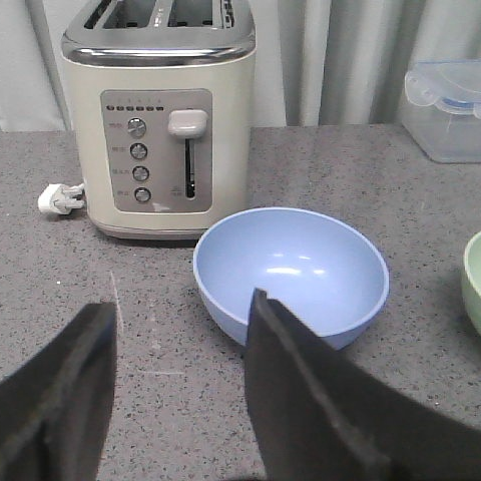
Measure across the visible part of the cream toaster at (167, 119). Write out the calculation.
Physical size ~ 13.8 cm
Opposite edges: (73, 119), (251, 119)
Apparent size = 251 - 73 = 178 px
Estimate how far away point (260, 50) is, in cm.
59.0
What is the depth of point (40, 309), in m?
0.391
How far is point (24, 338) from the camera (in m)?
0.367
